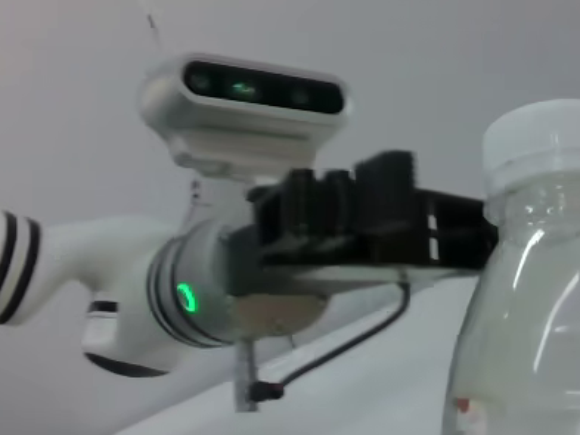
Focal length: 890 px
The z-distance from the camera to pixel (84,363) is 81.2 centimetres.
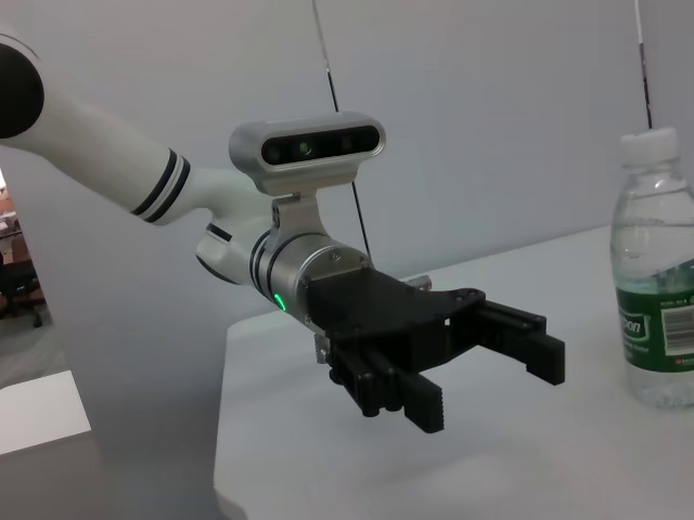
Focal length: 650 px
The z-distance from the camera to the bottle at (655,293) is 41.2 centimetres.
